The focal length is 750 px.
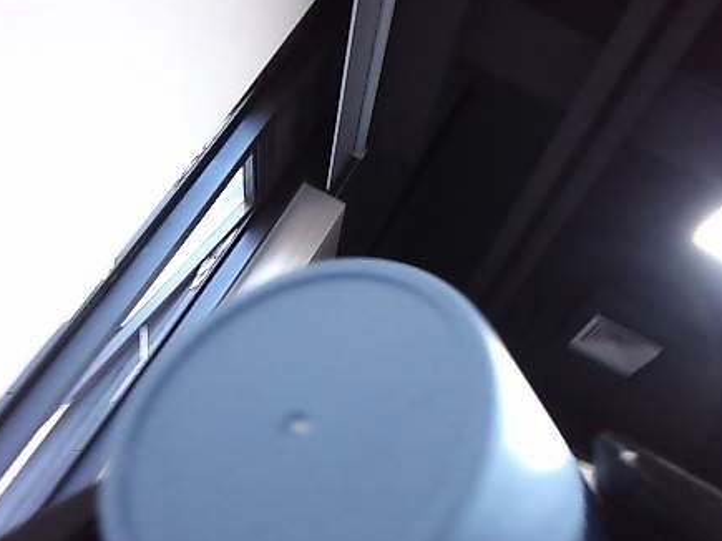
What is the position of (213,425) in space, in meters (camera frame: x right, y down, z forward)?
(-0.019, 0.020, 0.098)

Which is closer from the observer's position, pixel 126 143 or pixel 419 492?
pixel 419 492

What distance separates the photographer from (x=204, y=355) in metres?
0.106

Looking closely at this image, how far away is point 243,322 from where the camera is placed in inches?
4.26

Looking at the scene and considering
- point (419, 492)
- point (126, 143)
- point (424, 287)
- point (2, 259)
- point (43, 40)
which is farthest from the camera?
point (126, 143)

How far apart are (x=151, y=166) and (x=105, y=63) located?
0.265 meters

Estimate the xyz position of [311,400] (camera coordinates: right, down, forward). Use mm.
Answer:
(-6, 17, 96)

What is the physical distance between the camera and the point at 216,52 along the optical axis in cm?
137.3

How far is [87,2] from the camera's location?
1.053 meters

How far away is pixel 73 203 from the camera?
4.031ft

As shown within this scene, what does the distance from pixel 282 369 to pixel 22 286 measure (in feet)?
4.035

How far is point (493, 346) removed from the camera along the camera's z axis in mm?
98

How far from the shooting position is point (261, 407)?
0.098 metres

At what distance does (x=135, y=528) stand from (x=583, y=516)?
0.193 feet

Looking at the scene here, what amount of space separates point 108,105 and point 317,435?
119.0 cm

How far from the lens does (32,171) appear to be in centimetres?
111.2

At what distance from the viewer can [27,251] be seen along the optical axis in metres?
1.184

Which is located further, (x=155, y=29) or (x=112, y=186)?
(x=112, y=186)

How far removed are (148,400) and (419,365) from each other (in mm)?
37

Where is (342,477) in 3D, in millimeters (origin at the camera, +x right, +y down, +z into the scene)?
(-2, 24, 88)

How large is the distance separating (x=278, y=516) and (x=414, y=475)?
17 mm

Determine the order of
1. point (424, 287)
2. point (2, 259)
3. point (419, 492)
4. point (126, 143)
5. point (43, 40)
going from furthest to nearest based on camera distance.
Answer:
point (126, 143) > point (2, 259) > point (43, 40) > point (424, 287) > point (419, 492)

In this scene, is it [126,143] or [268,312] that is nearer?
[268,312]
